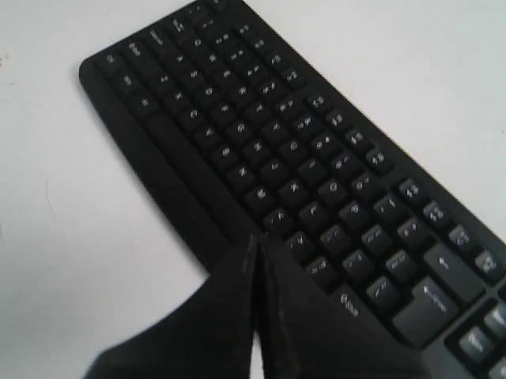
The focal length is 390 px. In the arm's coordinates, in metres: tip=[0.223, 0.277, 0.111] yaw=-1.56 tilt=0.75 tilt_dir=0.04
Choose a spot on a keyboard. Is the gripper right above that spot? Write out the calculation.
Keyboard: at (239, 140)
Going straight down, the gripper lands at: (255, 304)
Gap right in the image: about -0.011 m
Gap up in the image: about 0.103 m
Image right, in the arm's axes = (cos(yaw), sin(yaw)) = (cos(-1.56), sin(-1.56)) = (0.011, -1.000)
Image up, in the arm's axes = (-sin(yaw), cos(yaw)) = (1.000, 0.011)
Move = gap right * image right + gap up * image up = -0.011 * (0.011, -1.000) + 0.103 * (1.000, 0.011) = (0.103, 0.012) m
New position = tip + move = (0.223, 0.277) + (0.103, 0.012) = (0.326, 0.289) m
Length of the move = sqrt(0.103^2 + 0.012^2) = 0.104 m
Lined up (within 0.02 m)? 0.104 >= 0.02, so no
